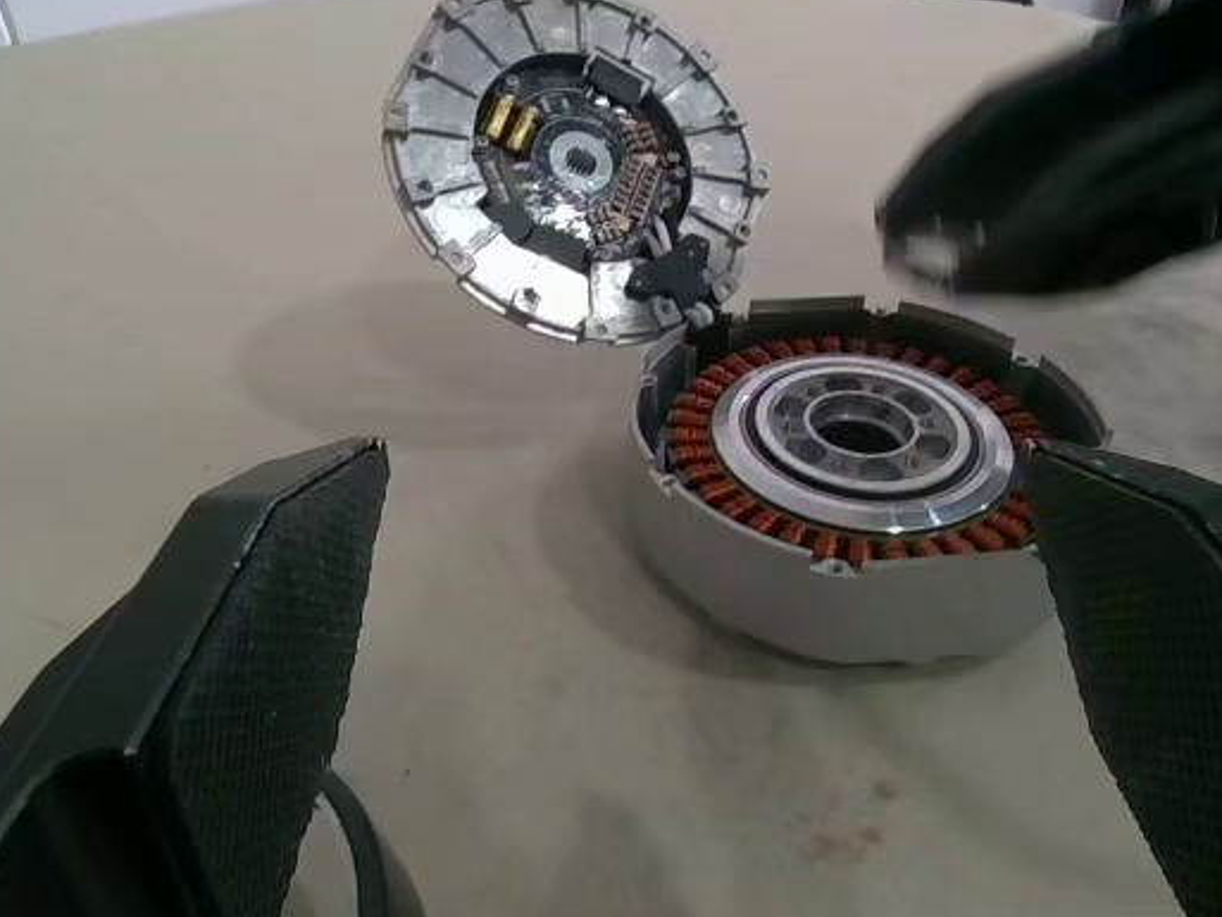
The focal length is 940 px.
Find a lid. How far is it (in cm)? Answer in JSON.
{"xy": [575, 167], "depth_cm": 21.8}
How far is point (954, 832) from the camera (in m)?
0.144
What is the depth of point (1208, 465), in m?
0.221
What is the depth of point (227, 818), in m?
0.065
